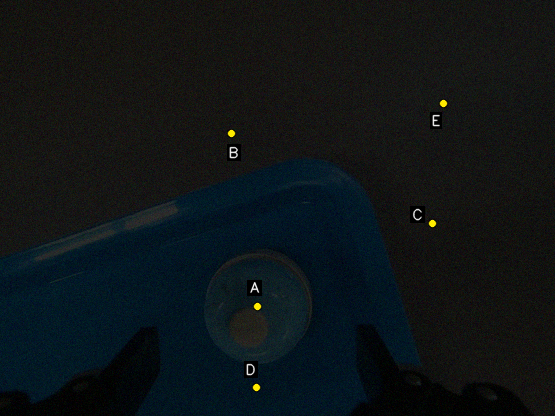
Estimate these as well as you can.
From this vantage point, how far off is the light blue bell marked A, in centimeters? 17.1cm
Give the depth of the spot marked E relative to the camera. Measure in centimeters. 19.0cm
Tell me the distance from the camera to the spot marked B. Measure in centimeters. 20.4cm
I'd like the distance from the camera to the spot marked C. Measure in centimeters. 19.5cm
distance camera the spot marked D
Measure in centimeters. 21.4cm
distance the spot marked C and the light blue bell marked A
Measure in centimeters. 11.1cm
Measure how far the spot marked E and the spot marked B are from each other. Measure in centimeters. 12.4cm
